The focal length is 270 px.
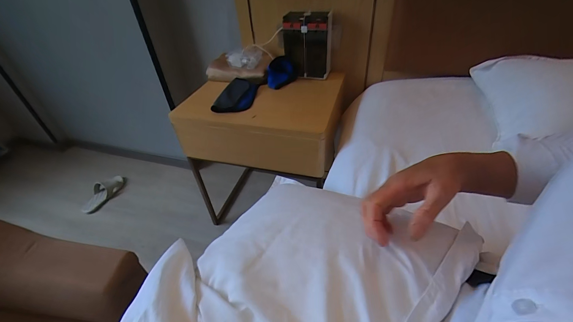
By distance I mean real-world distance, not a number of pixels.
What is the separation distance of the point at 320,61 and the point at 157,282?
990 millimetres

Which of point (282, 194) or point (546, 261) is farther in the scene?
point (282, 194)

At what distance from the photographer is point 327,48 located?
104.0cm

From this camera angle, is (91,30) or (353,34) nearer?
(353,34)

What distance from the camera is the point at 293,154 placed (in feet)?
2.81

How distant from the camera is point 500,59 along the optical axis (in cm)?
83.2

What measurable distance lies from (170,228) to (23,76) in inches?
48.95

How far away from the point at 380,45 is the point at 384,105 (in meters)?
0.36

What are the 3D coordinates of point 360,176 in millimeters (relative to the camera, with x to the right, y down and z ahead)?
(191, 41, 697)

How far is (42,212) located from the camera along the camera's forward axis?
145.1 cm

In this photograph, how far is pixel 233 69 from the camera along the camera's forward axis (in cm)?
109.3

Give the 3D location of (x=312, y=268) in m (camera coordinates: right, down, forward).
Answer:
(0.032, 0.136, 0.339)

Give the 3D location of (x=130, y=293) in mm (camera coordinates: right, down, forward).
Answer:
(-320, 272, 553)

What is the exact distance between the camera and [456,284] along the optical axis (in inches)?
12.98

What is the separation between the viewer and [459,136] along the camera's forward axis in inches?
29.69

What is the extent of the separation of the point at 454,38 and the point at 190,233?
4.692 ft

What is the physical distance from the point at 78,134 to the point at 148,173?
61.6cm

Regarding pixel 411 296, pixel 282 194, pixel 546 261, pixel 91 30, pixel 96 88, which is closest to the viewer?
pixel 546 261

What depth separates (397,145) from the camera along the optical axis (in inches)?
30.27

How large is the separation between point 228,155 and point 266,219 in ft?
1.80

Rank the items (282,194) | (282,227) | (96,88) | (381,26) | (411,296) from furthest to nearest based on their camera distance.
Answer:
(96,88) → (381,26) → (282,194) → (282,227) → (411,296)

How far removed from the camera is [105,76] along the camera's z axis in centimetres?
150.9

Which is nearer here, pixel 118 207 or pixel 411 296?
pixel 411 296
